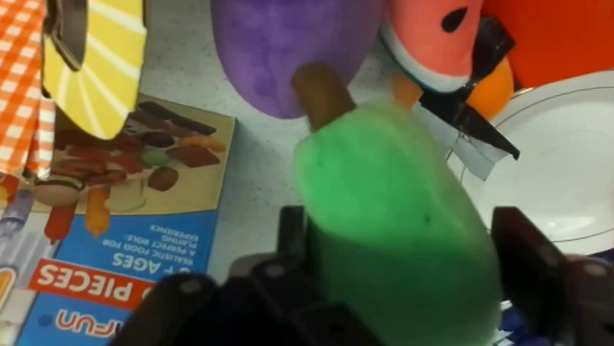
point (588, 177) camera range (centimeters): 33.7
est. distance point (588, 177) to point (549, 325) (centimeters): 23.6
depth of point (514, 125) (centimeters): 30.9
depth reading for point (398, 121) (centimeters): 15.9
depth to point (225, 137) (centimeters): 31.0
distance point (398, 121) to point (225, 137) (centimeters): 16.8
point (549, 325) vs point (194, 307) closest: point (194, 307)
